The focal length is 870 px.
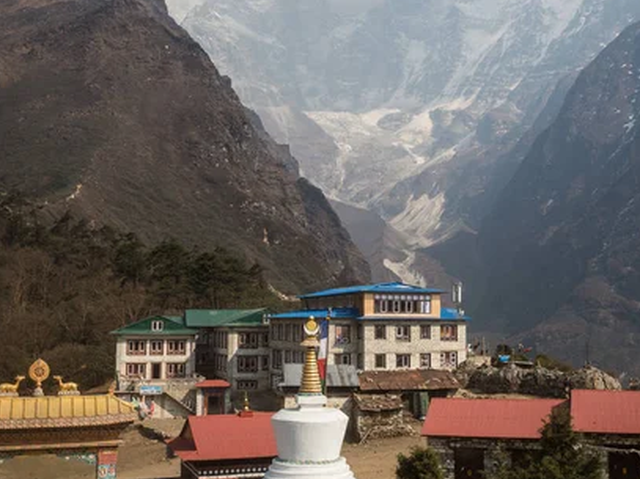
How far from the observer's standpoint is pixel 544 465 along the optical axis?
24.9 meters

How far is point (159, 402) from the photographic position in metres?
63.1

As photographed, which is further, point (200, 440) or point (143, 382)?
point (143, 382)

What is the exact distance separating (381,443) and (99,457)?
20.7 meters

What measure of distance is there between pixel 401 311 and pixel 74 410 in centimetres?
3658

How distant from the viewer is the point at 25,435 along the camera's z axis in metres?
27.8

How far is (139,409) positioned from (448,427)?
115 ft

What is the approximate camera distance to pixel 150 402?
206ft

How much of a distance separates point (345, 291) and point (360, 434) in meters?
18.9

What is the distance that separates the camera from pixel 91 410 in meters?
28.2

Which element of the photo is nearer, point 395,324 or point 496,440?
point 496,440

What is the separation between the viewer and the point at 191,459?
28.8 metres

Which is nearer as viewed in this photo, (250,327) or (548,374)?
(548,374)

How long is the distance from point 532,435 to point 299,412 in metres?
8.48

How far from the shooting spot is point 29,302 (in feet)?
266

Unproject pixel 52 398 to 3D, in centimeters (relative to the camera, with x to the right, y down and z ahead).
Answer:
(-851, 508, 2853)

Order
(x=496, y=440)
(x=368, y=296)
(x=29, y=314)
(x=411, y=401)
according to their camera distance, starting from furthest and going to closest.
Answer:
(x=29, y=314)
(x=368, y=296)
(x=411, y=401)
(x=496, y=440)

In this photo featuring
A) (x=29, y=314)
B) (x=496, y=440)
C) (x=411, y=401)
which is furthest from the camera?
(x=29, y=314)

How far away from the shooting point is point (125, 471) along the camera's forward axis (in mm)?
45450

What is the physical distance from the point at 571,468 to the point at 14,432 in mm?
17059

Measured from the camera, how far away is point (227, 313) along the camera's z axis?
71339 mm

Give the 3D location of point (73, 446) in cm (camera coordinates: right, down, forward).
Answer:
(-781, 659, 2832)

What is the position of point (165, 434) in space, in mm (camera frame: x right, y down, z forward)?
(-9163, 11647, 52884)
